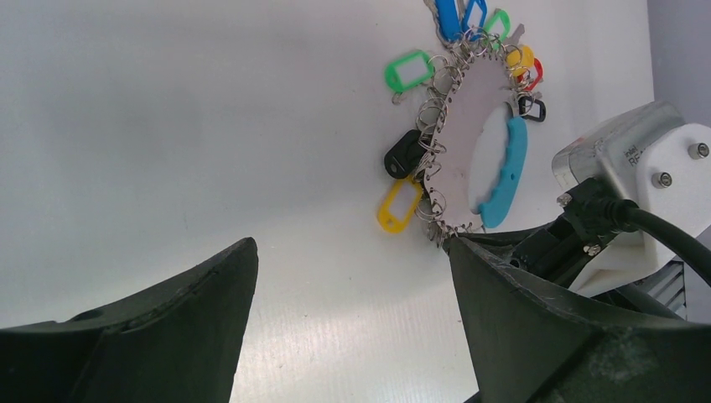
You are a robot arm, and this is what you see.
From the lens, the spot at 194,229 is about 18.3 centimetres away.
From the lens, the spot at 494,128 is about 32.8 centimetres away.
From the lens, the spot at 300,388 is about 21.4 centimetres away.
